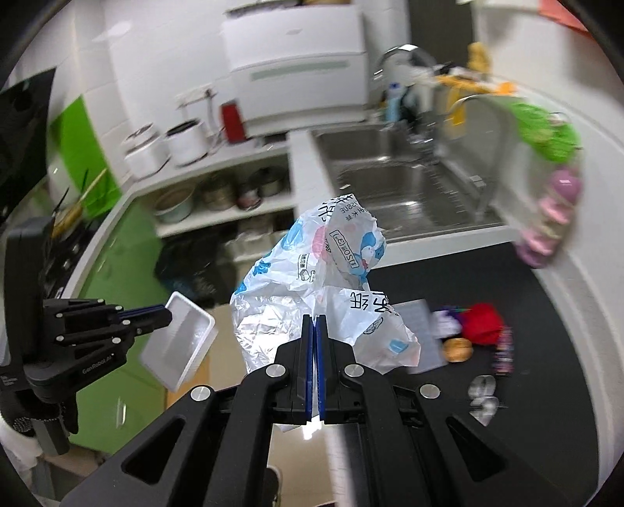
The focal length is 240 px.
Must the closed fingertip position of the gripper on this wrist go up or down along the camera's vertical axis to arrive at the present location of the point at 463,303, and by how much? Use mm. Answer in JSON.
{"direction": "down", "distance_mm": 25}

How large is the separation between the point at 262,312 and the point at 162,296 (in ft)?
4.58

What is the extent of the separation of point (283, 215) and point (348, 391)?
5.107 feet

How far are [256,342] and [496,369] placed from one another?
1.079 feet

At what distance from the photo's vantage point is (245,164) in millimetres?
1310

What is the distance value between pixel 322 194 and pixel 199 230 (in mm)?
1058

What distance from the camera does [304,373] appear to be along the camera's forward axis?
81 mm

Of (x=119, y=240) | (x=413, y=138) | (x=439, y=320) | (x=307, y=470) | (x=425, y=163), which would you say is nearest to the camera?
(x=439, y=320)

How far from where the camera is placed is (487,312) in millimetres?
257

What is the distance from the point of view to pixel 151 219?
1190 mm

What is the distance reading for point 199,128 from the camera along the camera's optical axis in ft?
3.13

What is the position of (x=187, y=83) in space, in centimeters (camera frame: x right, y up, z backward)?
(-71.3, 101.4, -90.9)

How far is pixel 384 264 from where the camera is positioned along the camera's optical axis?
397 mm

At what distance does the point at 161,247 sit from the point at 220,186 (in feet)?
1.79

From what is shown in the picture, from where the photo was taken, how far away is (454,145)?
0.62 metres

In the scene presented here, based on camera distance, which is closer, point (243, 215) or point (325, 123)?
point (325, 123)

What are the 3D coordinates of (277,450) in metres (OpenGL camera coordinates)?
(-0.166, -0.822, -0.821)

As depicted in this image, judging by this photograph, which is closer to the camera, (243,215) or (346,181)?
(346,181)

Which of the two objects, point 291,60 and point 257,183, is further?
point 257,183

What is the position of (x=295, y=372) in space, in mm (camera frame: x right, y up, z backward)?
(-7, -40, -82)

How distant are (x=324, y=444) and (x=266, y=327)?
20.1cm

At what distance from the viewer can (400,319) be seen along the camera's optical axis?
0.450ft

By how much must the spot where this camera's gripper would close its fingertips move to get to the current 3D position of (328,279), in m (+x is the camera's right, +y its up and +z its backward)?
(0.007, 0.028, -0.010)

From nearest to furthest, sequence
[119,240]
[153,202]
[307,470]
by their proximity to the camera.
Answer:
[307,470] < [119,240] < [153,202]

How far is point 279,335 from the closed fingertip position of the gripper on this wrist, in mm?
22

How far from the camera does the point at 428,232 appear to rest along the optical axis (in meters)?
0.44

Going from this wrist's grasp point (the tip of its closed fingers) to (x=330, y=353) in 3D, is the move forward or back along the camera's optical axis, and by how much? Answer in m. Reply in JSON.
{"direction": "back", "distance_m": 0.037}
